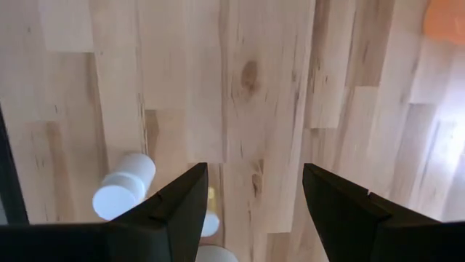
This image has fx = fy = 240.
The depth of the shallow orange plastic basket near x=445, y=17 is 259 mm.
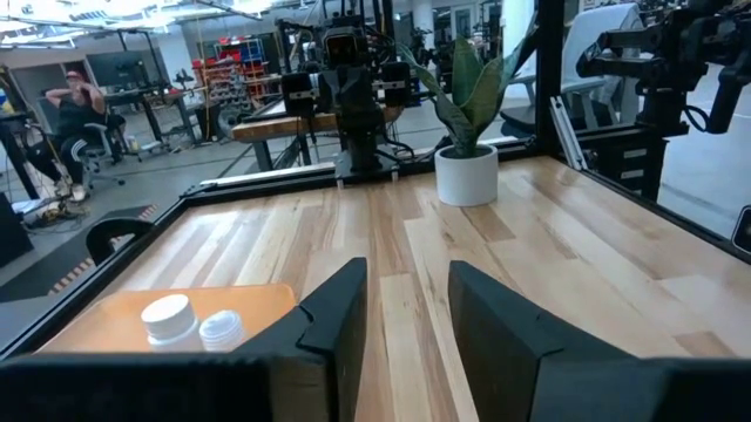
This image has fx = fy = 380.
The depth of the bottle near x=168, y=315 is 310 mm.
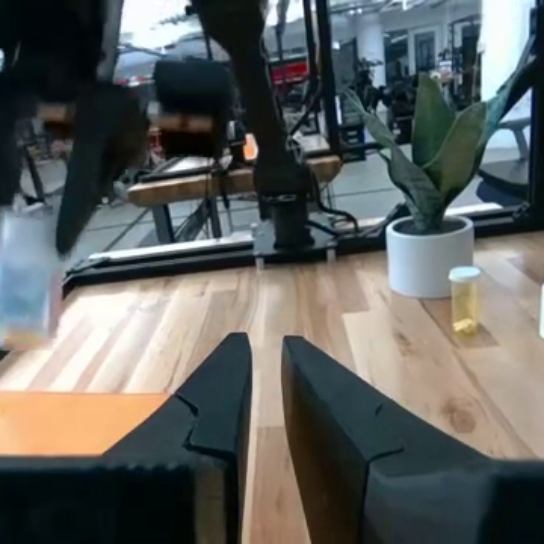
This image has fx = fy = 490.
The depth of the yellowish bottle near x=466, y=274 is 456 mm.
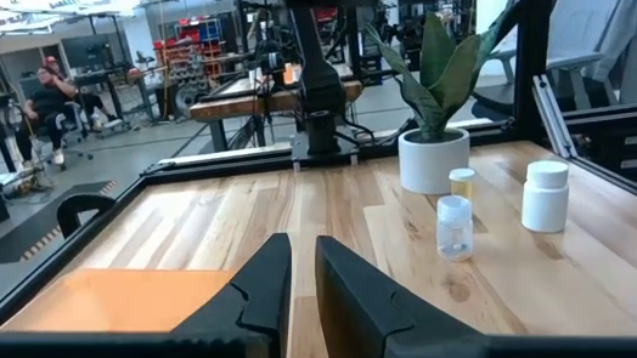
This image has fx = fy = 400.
The depth of the small whitish pill bottle near x=455, y=208 is 396 mm.
